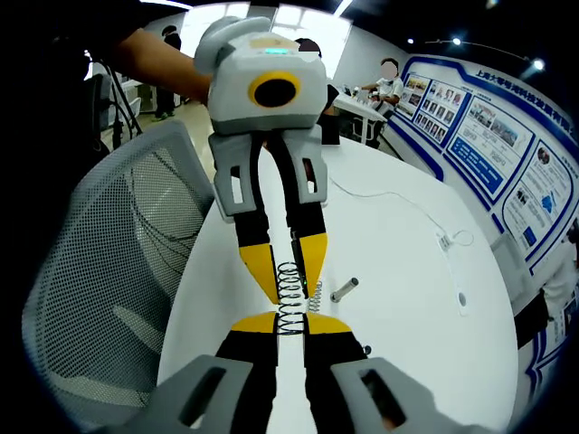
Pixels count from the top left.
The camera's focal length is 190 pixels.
(1) Give me the range from the camera to pixel (212, 316). Report lengths in mm.
Solution: 202 millimetres
(2) From the camera's point of view, which is nearer: pixel (317, 147) or pixel (405, 298)?
Solution: pixel (317, 147)
(3) Which is nearer in depth, pixel (329, 307) or pixel (307, 162)?
Solution: pixel (307, 162)
(4) Distance of pixel (442, 125) from the lens in mm?
Solution: 1974 millimetres
